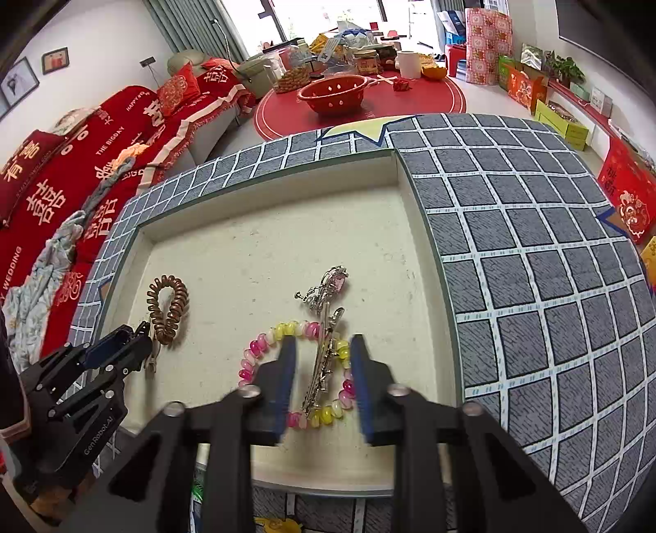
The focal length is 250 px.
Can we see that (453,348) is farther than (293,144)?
No

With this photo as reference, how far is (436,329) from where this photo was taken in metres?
0.125

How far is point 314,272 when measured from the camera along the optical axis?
0.560 ft

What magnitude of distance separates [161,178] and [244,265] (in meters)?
1.085

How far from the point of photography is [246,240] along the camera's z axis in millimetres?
205

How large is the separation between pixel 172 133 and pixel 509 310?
1.532m

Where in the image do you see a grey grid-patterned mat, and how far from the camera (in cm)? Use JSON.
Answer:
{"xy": [533, 267], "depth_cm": 12.6}

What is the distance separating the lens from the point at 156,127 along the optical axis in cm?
133.0

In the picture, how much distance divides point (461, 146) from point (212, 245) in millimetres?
264

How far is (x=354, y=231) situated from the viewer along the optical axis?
179mm

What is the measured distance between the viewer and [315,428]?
120 millimetres

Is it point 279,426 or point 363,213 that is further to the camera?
point 363,213

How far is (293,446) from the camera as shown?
11.8cm

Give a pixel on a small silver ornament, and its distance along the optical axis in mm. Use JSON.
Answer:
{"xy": [328, 287], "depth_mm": 148}

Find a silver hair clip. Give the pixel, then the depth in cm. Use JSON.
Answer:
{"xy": [322, 369], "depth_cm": 12.8}

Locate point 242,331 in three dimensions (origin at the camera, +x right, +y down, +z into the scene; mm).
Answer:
(-53, 35, 162)

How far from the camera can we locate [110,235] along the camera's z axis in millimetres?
342

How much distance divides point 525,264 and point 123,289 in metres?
0.362

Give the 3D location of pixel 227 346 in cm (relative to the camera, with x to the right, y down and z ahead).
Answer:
(-6.4, 4.5, 16.0)

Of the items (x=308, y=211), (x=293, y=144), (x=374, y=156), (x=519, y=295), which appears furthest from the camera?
(x=293, y=144)
